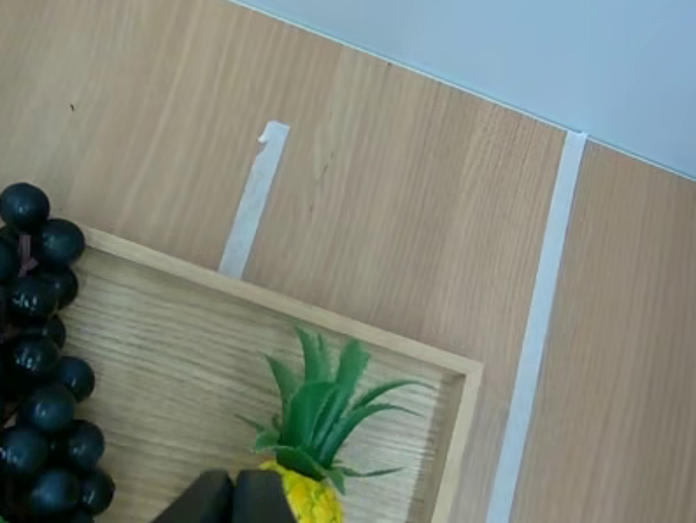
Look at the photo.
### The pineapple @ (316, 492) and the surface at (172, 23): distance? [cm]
25.3 centimetres.

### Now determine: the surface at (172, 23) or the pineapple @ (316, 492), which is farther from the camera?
The surface at (172, 23).

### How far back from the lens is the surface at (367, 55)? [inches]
15.3 inches.

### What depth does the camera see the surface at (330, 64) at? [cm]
38.1 centimetres.

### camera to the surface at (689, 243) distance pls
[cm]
40.7 centimetres.

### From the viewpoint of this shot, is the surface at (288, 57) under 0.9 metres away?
Yes.

